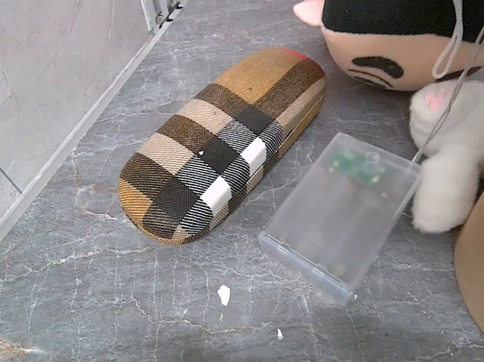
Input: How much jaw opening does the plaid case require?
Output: 2.4 inches.
